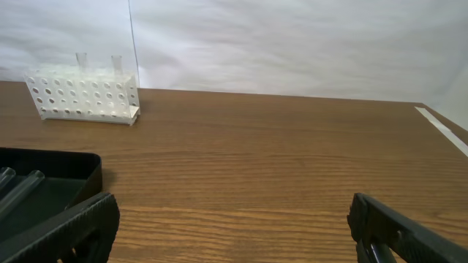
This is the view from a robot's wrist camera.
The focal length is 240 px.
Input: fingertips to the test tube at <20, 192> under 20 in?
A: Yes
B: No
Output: A
